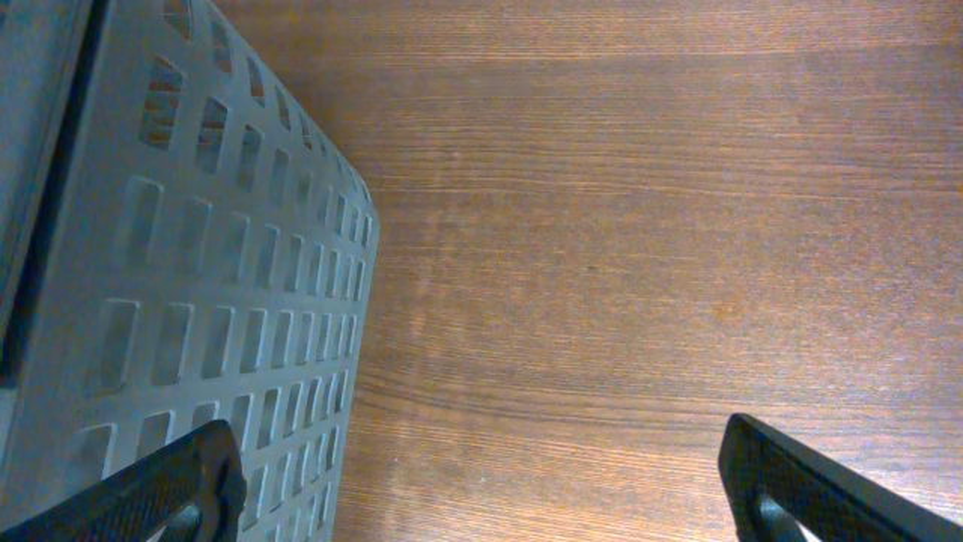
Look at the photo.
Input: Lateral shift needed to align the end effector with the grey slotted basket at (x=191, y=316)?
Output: left 4.0 in
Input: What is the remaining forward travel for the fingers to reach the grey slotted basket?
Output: 2.9 in
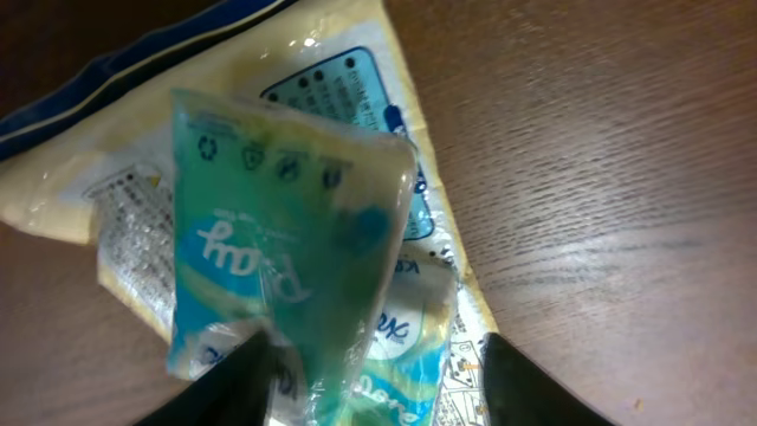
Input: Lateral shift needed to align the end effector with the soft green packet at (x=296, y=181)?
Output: left 0.7 in
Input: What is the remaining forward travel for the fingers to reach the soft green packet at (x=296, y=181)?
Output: 0.3 in
